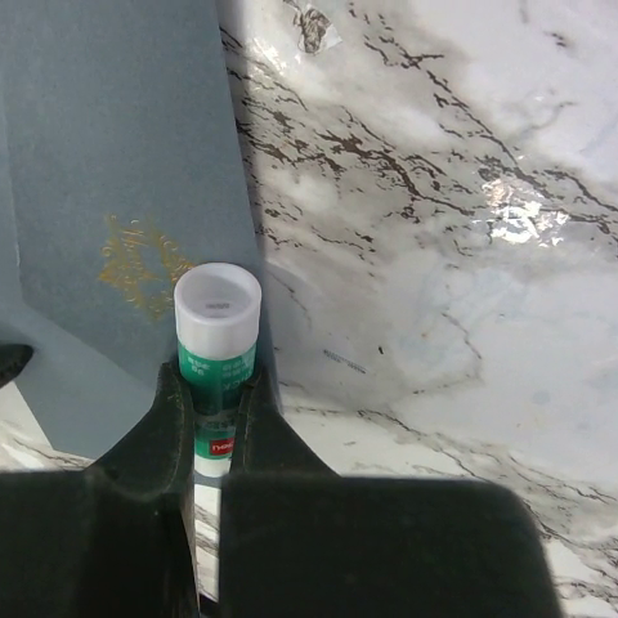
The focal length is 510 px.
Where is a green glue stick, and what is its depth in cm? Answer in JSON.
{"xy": [215, 295], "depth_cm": 11.2}
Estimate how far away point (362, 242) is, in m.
0.112
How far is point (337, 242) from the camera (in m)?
0.114
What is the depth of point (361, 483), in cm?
3.4
